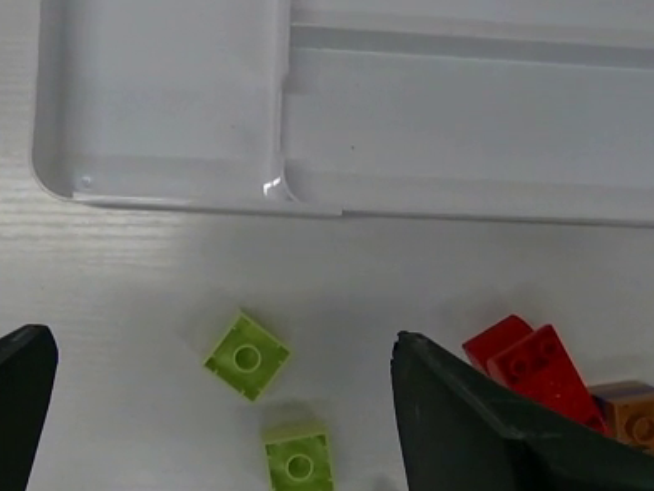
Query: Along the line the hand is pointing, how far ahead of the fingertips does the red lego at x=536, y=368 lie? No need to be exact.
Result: For the fingertips to be even with the red lego at x=536, y=368, the arm must advance 0.07 metres.
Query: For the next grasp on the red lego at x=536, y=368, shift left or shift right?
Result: With respect to the fingers, the red lego at x=536, y=368 is located on the right.
